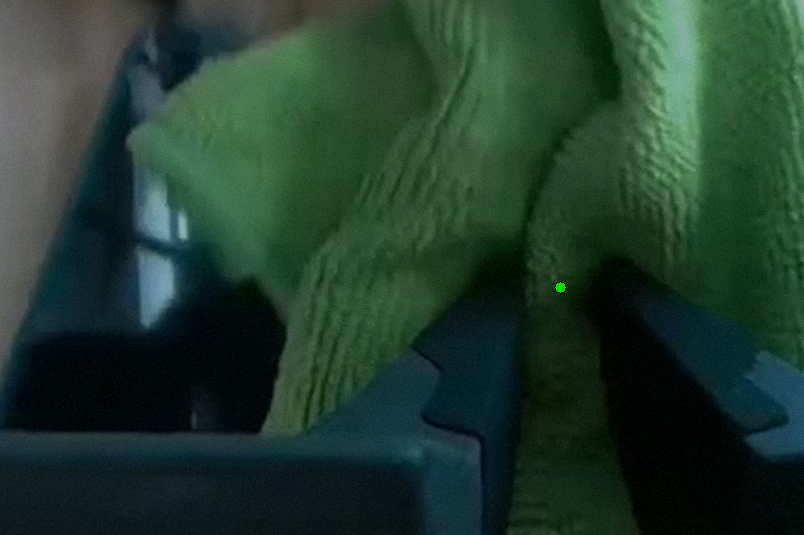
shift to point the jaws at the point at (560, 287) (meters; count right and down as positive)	(-0.004, -0.007)
